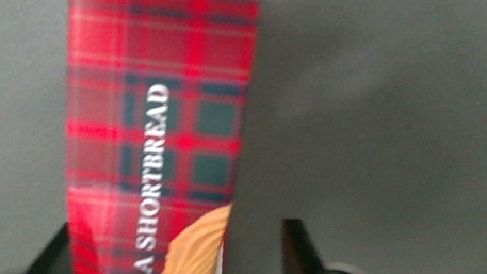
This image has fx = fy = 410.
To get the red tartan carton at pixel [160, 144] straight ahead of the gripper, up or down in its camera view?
up
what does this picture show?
it shows a slightly blurry close-up of a red tartan shortbread package on a dark grey surface.
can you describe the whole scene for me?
a red tartan package with dark green and blue checks lies on a plain dark grey surface, with white lettering that includes the word shortbread. there's a golden-brown shape printed near its lower end, and blurry dark shapes that look like gripper fingers poke in at the bottom edge. the rest of the surface is mostly bare.
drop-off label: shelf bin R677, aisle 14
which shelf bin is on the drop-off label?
the shelf bin is R677.
